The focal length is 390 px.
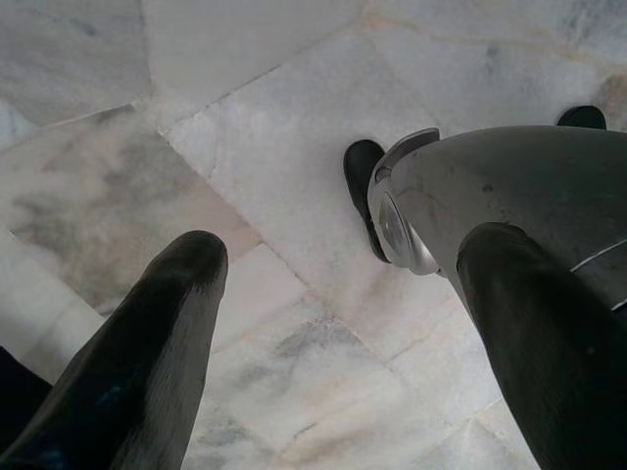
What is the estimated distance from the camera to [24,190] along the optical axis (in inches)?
23.51

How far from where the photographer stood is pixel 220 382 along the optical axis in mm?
670

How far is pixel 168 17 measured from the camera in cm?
53.0

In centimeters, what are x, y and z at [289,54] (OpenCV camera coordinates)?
(-3.9, -25.6, 54.1)

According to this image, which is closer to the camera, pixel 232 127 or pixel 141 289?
pixel 141 289

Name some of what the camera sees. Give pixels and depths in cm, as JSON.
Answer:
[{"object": "marble floor", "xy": [246, 127], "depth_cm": 56.6}]

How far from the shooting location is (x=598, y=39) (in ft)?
1.730

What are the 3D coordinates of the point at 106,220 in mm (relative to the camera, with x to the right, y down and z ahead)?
(-326, -30, 605)

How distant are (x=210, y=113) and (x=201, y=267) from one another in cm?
53.0

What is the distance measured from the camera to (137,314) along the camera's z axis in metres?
0.064

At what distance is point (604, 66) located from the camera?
1.756 feet

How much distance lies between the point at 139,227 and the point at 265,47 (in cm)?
32.5

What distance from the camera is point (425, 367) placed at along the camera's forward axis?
654 millimetres

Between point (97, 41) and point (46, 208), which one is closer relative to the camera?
point (97, 41)

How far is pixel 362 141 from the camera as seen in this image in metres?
0.563

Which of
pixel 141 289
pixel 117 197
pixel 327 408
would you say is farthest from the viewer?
pixel 327 408

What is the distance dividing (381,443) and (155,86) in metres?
0.681

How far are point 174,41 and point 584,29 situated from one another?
552 mm
